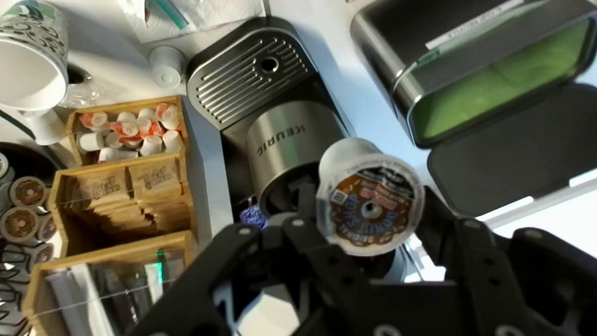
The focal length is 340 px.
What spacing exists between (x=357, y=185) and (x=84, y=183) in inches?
17.60

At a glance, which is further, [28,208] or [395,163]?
[28,208]

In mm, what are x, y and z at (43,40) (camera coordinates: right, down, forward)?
(-274, -137, 364)

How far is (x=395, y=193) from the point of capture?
0.147 metres

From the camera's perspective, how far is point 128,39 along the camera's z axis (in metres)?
0.480

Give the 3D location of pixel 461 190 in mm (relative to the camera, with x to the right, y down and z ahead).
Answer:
(217, 28, 460)

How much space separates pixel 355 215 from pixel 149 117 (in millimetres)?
494

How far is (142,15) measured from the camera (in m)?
0.428

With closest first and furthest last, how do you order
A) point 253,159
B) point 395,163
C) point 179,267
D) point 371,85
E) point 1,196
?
point 395,163 < point 253,159 < point 179,267 < point 1,196 < point 371,85

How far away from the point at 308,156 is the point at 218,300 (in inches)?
9.60

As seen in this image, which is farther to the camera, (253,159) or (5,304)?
(5,304)

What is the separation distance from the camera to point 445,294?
0.092 metres

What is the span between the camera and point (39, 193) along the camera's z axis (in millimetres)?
543

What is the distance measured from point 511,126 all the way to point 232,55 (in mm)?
399

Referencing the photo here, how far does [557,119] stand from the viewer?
1.459ft

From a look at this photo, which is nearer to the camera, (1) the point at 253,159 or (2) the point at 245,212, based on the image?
(1) the point at 253,159

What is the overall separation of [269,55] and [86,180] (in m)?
0.310

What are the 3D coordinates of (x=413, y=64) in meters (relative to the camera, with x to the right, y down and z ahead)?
(0.141, -0.132, 0.428)

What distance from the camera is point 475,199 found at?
45.1cm

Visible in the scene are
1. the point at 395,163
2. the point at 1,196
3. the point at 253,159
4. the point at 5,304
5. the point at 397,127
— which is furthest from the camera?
the point at 397,127

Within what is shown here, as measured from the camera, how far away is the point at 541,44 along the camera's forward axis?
0.468m

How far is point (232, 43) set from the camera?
488 mm

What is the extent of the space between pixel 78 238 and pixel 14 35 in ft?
0.838
